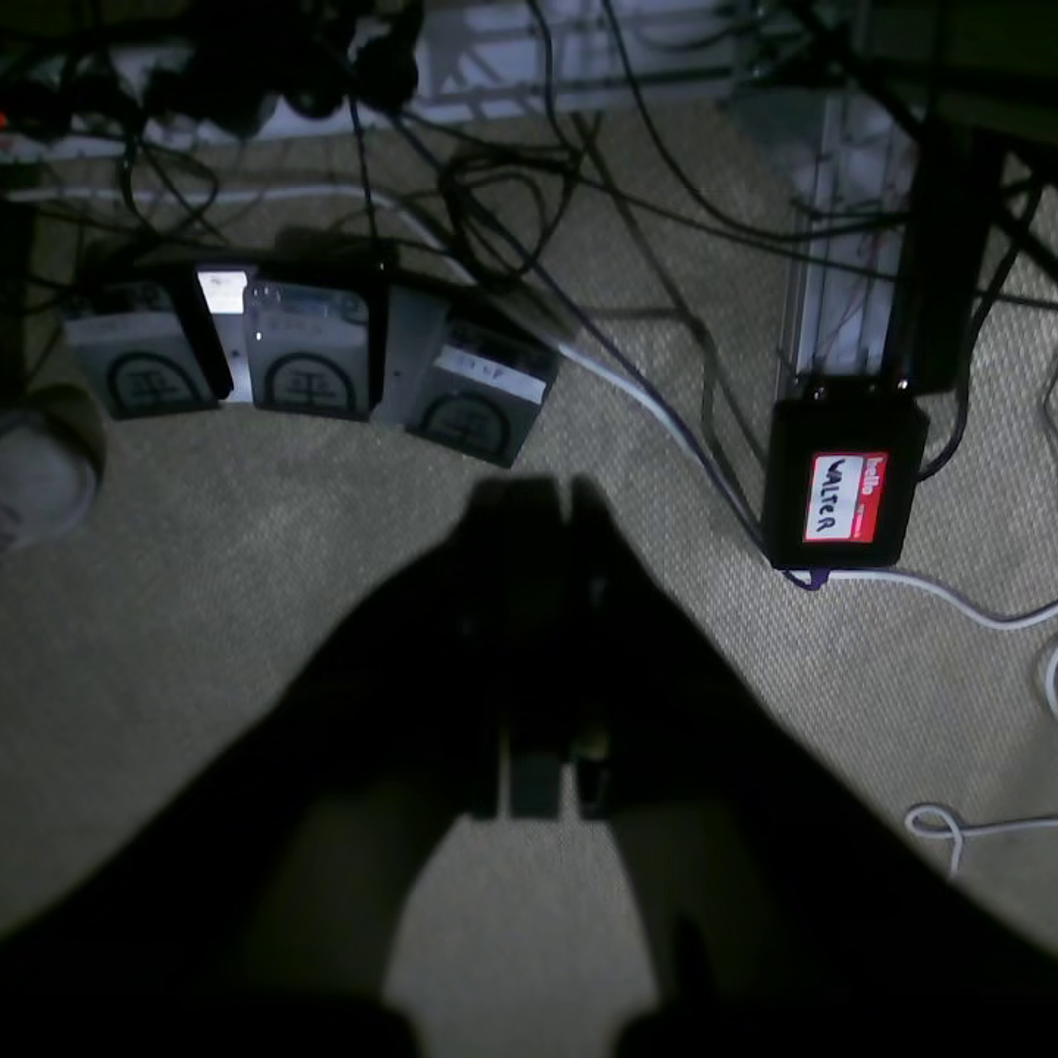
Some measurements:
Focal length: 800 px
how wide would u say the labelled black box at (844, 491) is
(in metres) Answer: 0.105
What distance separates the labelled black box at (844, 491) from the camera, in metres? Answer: 0.587
